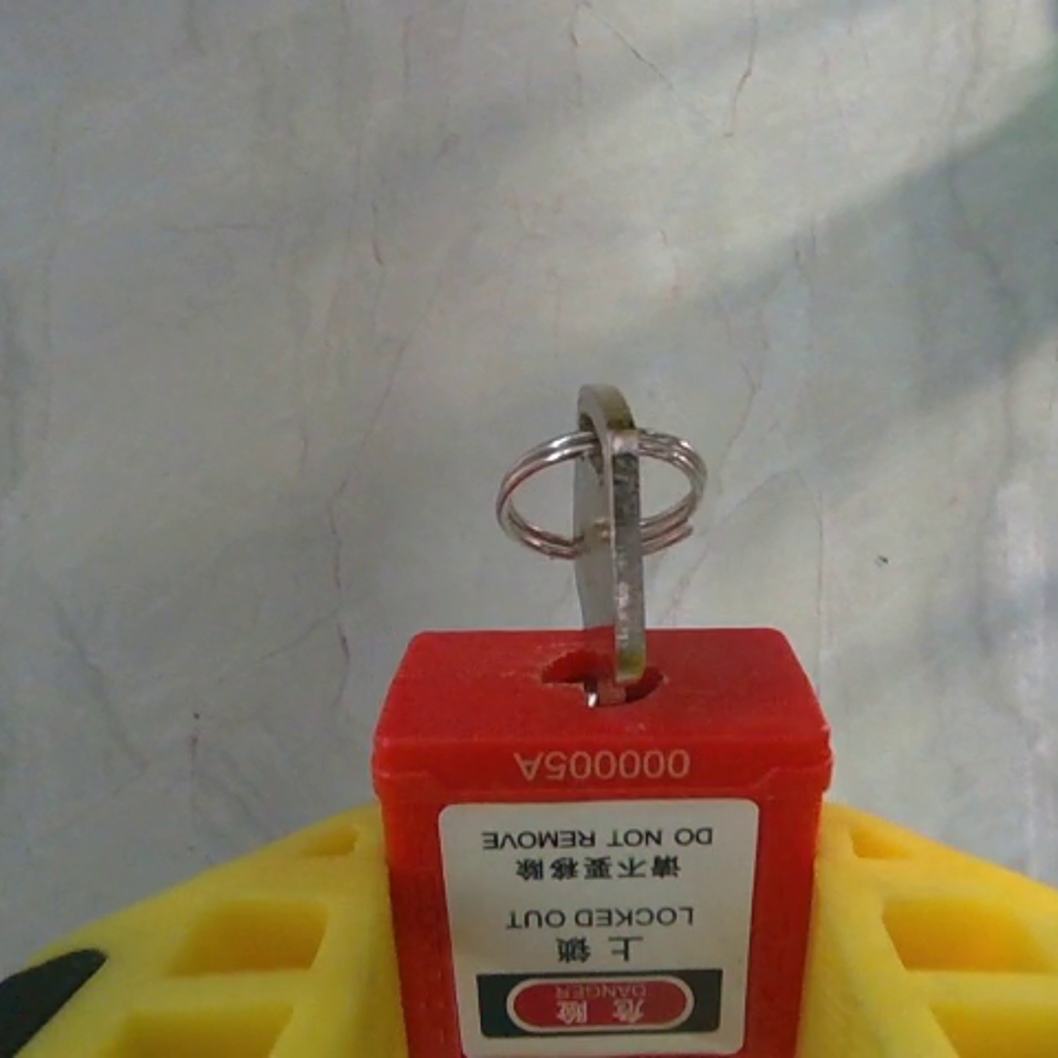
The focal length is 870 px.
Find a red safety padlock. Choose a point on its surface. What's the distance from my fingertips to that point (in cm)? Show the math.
Where the fingertips would meet: at (605, 859), depth ~ 9.3 cm
Red safety padlock: at (602, 792), depth ~ 7.0 cm
Forward = object depth - fingertip depth = 7.0 - 9.3 = -2.3 cm
Right of the fingertips ~ 0.0 cm
Down from the fingertips ~ -1.4 cm
Total distance = sqrt(forward**2 + right**2 + down**2) = sqrt((-2.3)**2 + 0.0**2 + (-1.4)**2) = 2.7 cm
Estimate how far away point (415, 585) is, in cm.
26.9
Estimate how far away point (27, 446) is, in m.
0.300
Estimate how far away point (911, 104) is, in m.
0.301
